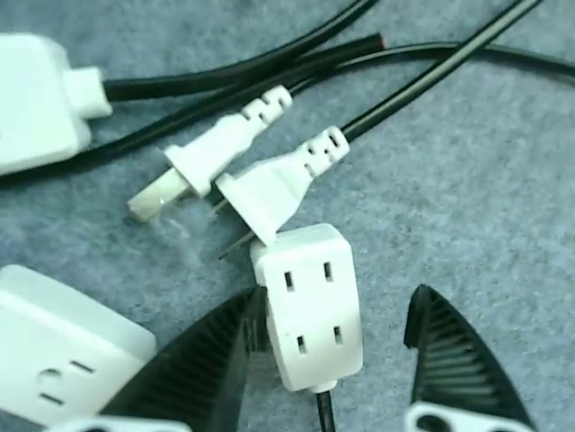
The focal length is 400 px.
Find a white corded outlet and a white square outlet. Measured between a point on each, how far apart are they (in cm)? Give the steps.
White corded outlet: at (32, 94), depth ~ 8.6 cm
White square outlet: at (63, 346), depth ~ 9.8 cm
Offset in the image plane ~ 5.7 cm
Depth offset = 9.8 - 8.6 = 1.2 cm
Distance = sqrt(offset in the image plane**2 + depth offset**2) = sqrt(5.7**2 + 1.2**2) = 5.8 cm
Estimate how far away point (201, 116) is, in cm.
11.1
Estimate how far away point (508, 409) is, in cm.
7.8
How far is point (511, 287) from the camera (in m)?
0.166
